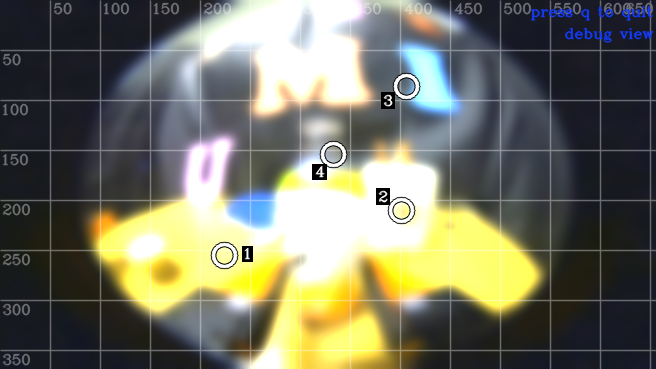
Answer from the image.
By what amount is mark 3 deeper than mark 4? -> Mark 3 is farther from the camera than mark 4 by 31.9 cm.
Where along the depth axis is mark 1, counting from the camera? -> Mark 1 sits 24.8 cm from the camera.
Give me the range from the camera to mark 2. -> Relative to the camera, mark 2 sits at a depth of 23.6 cm.
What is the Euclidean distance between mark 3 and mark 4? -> The actual distance between mark 3 and mark 4 is close to 55.6 cm.
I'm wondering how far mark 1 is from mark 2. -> Mark 1 lies at a distance from mark 2 of about 33.0 cm.
